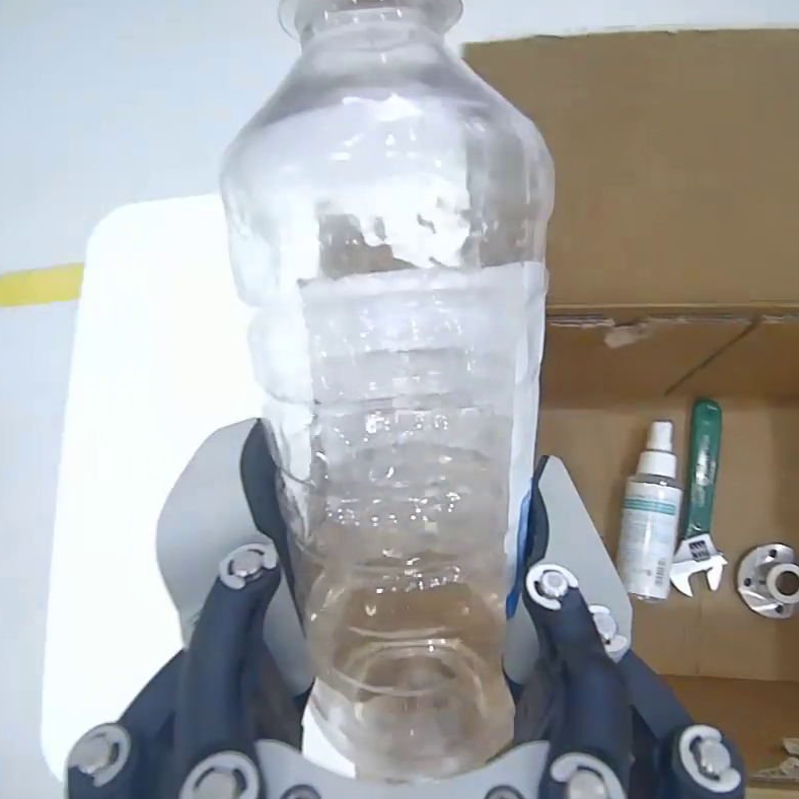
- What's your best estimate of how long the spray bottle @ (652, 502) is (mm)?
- 136 millimetres
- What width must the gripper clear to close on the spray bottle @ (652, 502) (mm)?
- 39 millimetres
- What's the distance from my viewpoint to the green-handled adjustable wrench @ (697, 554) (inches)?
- 14.5 inches
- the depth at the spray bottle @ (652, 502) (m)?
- 0.355 metres
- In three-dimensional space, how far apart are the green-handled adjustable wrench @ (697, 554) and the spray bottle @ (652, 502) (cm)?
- 6.1 centimetres
